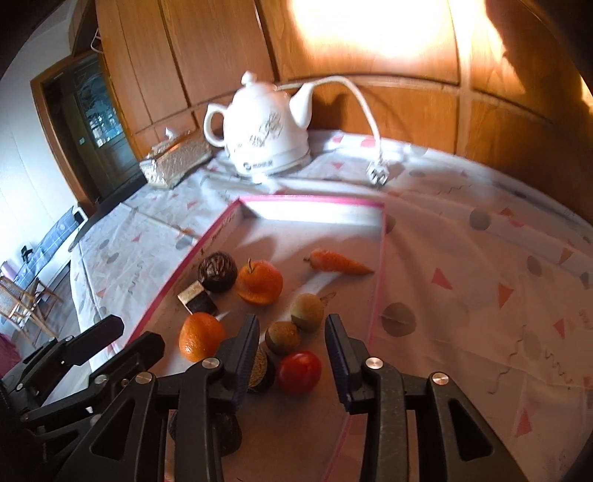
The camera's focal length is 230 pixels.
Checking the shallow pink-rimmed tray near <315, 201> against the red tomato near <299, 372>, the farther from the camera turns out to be the shallow pink-rimmed tray.
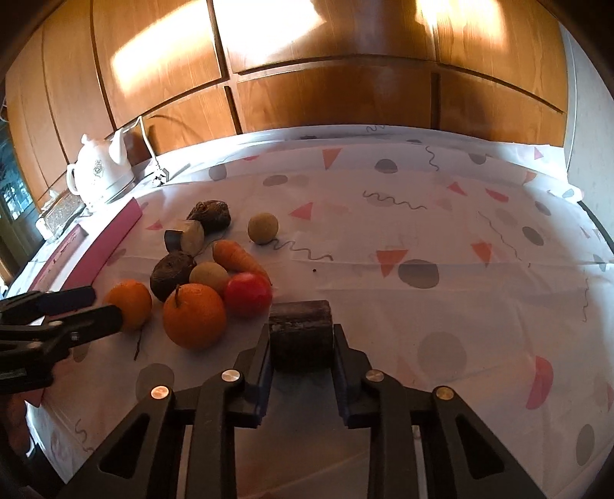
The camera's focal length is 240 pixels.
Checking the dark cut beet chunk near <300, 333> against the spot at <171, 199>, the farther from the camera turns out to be the spot at <171, 199>.
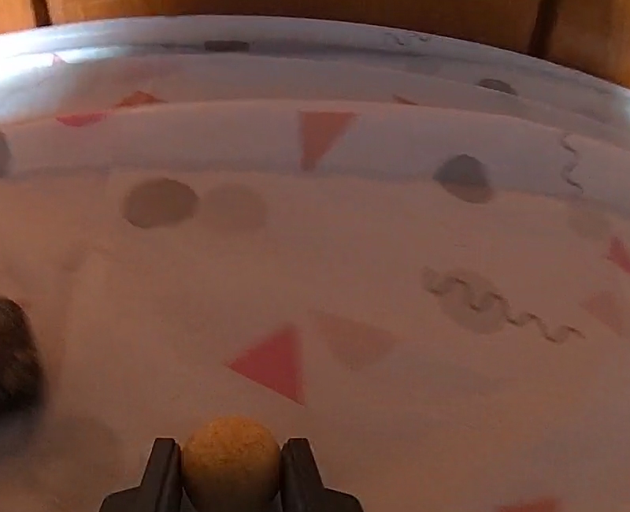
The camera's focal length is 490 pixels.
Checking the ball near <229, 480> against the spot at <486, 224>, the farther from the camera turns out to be the spot at <486, 224>.
